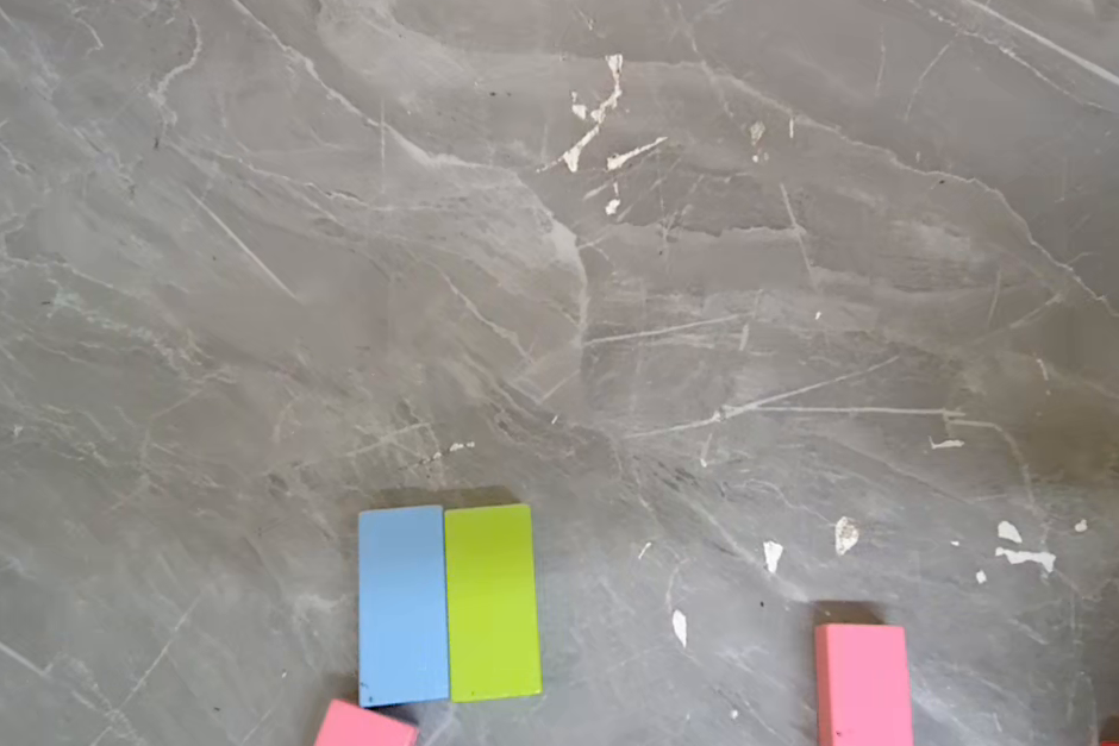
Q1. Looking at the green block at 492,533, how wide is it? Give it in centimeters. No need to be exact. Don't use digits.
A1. Three centimetres.

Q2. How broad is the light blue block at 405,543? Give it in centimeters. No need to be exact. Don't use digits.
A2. Three centimetres.

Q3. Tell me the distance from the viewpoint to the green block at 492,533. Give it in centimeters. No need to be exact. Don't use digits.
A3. Twenty-eight centimetres.

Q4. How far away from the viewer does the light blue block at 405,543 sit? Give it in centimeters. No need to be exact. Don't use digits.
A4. Twenty-seven centimetres.

